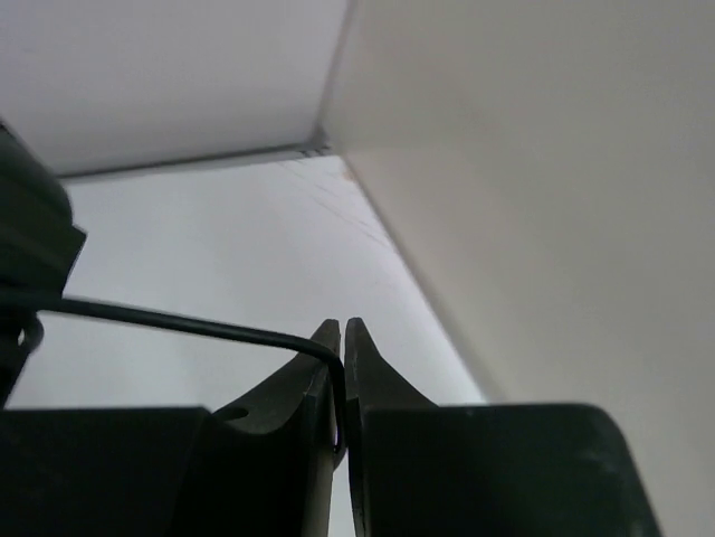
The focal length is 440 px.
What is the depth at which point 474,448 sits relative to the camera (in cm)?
3.2

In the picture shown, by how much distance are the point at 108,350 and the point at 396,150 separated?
0.497m

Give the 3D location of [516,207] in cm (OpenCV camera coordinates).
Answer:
(18.8, -7.7, 52.6)

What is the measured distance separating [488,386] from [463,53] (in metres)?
0.453

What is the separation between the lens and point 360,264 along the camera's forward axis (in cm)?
71.8

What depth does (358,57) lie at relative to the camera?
0.737 meters

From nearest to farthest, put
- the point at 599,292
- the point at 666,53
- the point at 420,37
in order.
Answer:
the point at 666,53 → the point at 599,292 → the point at 420,37

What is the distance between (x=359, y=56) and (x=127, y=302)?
20.69 inches

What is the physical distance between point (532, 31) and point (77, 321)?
625 mm

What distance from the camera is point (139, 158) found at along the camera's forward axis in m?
0.781

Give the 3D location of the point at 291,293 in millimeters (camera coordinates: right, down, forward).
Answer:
(-101, 32, 652)

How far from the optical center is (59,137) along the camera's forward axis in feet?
2.234

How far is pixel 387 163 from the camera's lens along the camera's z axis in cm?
73.5

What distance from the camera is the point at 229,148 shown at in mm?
863

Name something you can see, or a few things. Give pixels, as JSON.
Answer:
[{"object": "cable", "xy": [169, 319]}]

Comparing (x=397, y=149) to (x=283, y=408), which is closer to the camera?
(x=283, y=408)

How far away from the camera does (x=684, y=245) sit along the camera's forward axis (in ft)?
1.248

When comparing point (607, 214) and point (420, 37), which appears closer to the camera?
point (607, 214)
